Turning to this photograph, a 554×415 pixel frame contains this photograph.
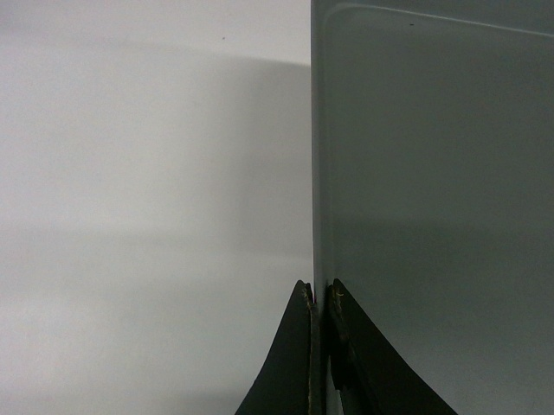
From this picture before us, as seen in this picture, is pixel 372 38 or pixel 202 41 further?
pixel 202 41

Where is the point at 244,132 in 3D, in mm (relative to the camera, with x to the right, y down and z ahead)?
(-27, -53, 229)

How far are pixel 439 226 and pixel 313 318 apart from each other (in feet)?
0.217

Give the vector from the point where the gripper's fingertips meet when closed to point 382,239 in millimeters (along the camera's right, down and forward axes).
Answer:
(24, -14, 20)

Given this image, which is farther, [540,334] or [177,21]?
[177,21]

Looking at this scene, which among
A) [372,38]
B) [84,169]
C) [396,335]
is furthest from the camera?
[84,169]

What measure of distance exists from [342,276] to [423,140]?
0.222ft

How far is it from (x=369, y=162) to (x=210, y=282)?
11.0 centimetres

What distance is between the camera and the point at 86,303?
0.177 metres

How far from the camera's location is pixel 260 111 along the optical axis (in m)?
0.236

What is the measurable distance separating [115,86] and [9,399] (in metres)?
0.183

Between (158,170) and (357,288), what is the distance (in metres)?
0.149

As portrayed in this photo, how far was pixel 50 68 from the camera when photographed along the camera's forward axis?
8.86 inches

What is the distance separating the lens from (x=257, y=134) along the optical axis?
22.9 centimetres

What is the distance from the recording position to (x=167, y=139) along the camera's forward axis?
0.219 metres

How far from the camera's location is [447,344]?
0.356ft

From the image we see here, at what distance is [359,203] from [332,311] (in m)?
0.050

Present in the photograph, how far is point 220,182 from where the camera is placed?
21.3 cm

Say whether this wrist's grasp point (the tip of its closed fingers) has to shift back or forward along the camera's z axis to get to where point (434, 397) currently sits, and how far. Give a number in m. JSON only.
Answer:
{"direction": "back", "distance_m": 0.038}

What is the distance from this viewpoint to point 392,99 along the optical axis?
14.8cm

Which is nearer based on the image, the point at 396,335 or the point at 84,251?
the point at 396,335

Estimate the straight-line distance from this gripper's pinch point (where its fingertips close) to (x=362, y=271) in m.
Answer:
0.022

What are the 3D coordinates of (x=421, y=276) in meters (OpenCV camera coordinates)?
(0.045, 0.021, 0.116)

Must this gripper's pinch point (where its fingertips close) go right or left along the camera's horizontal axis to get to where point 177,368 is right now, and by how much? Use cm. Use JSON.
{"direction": "left", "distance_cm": 6.3}

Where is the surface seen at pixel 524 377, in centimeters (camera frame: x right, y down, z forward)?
(7.4, 5.1, 10.8)

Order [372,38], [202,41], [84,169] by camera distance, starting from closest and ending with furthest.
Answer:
[372,38] → [84,169] → [202,41]

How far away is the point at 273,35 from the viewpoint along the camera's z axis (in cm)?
26.2
